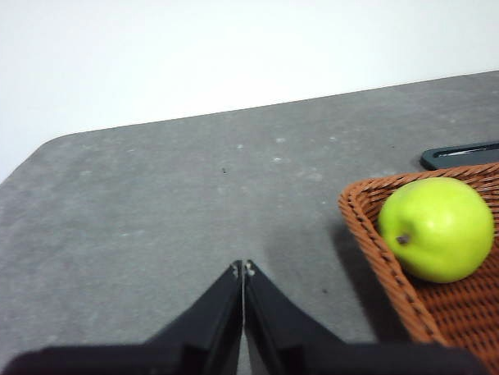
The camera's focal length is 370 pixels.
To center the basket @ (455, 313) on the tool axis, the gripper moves 14.1 centimetres right and 8.7 centimetres down.
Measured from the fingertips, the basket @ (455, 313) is 18.9 centimetres away.
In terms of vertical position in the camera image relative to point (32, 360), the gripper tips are further up.
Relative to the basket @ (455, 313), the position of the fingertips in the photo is higher.
